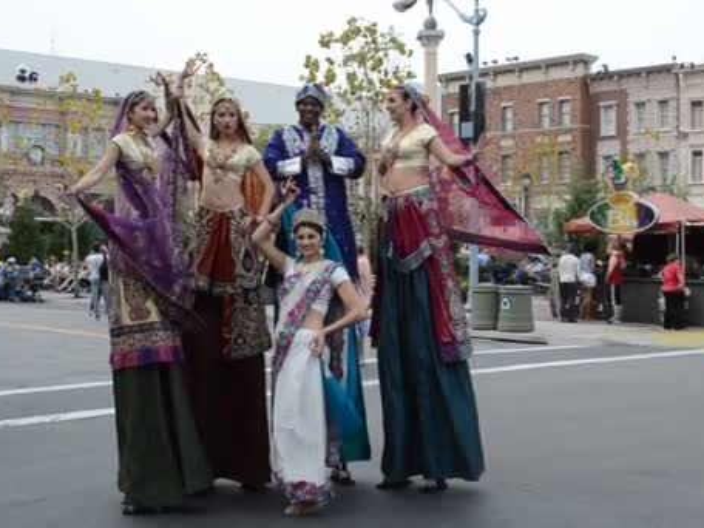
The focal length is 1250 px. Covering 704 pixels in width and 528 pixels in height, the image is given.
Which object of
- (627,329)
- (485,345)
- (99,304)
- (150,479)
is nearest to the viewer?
(150,479)

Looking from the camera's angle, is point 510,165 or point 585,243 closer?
point 585,243

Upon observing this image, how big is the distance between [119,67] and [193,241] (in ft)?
245

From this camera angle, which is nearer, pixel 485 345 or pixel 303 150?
pixel 303 150

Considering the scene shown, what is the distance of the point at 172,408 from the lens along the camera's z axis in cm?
655

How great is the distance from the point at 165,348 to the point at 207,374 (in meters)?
0.42

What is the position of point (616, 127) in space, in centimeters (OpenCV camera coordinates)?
(1302, -672, 6110)

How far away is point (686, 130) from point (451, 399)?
5455 cm

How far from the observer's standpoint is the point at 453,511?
6521mm

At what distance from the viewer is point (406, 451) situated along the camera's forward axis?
7.02 metres

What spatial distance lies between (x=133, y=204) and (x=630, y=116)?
184 feet

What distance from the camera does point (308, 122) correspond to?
7254 millimetres

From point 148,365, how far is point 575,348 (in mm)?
13364

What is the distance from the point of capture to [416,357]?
7.01 metres

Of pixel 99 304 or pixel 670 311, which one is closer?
pixel 670 311

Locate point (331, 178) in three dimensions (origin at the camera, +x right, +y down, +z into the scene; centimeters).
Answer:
(-12, -50, 727)

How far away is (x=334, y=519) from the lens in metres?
6.33

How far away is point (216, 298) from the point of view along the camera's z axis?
689cm

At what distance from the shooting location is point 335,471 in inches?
280

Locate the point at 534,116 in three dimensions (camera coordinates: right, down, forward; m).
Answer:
(9.35, -7.53, 63.56)

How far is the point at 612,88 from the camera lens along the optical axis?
2404 inches

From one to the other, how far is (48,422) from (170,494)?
155 inches

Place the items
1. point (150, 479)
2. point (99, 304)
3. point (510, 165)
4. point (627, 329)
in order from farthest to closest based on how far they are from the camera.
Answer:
point (510, 165)
point (99, 304)
point (627, 329)
point (150, 479)
